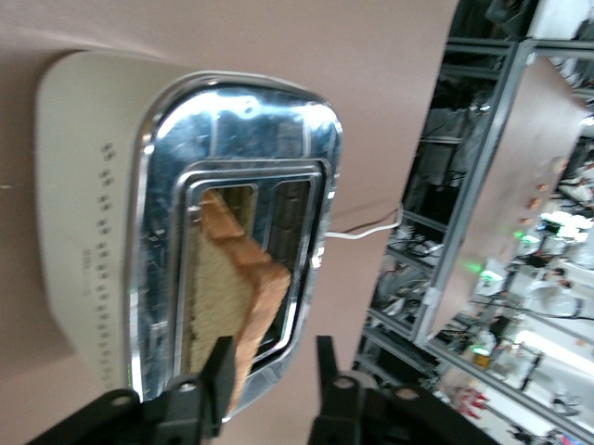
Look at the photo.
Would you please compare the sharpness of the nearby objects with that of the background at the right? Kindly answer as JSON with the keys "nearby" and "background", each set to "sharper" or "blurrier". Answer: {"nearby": "sharper", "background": "blurrier"}
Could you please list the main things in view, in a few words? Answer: Toaster, bread slice, gripper fingers, table, metal frame
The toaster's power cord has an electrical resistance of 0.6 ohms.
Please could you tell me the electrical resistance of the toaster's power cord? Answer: The power cord's electrical resistance is 0.6 ohms.
Of point (291, 275) and point (208, 166), which has the smaller depth? Answer: point (208, 166)
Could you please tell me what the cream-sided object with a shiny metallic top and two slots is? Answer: It is a toaster.
Find out if the bread at (231, 297) is farther than 30 centimetres from the camera
True or false? Answer: False.
Distance between the bread at (231, 297) and the toaster at (84, 232) please
(in cm) Leave out the unit. Answer: 10.3
Which one is less deep in the scene, the toaster at (84, 232) or point (351, 43)? Answer: toaster at (84, 232)
